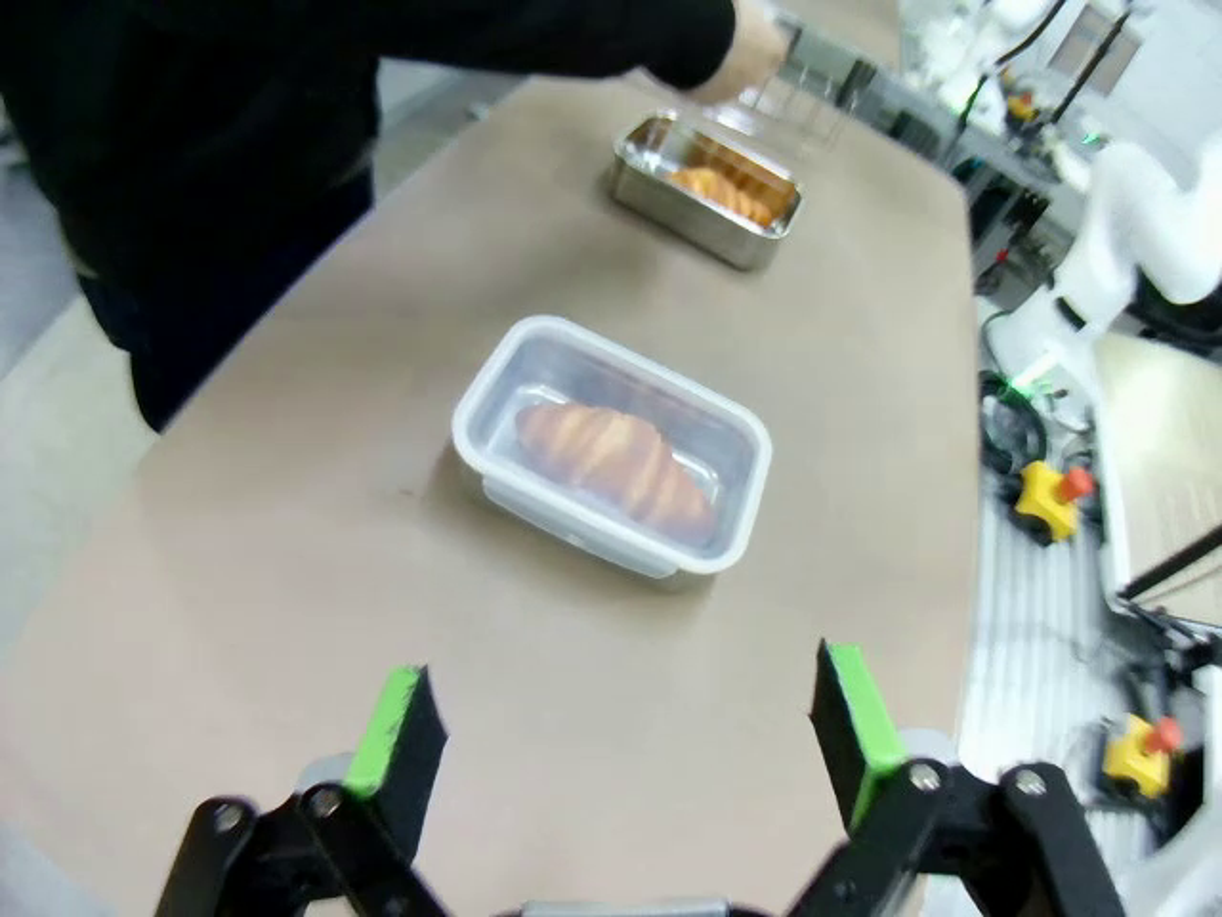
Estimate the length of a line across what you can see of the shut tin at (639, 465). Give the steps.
Real size ≈ 19.7 cm
Edge pixels: (471, 384), (753, 521)
Size in the image = √((753 - 471)² + (521 - 384)²) = 314 px
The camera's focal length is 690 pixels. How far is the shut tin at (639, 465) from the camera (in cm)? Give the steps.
Distance from the camera = focal length · real size / size in the image = 690 · 19.7 / 314 = 43.3 cm
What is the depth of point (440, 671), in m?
0.380
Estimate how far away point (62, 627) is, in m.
0.315
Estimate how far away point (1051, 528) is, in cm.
76.7
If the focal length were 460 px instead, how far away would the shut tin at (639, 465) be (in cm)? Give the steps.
Distance from the camera = focal length · real size / size in the image = 460 · 19.7 / 314 = 28.9 cm
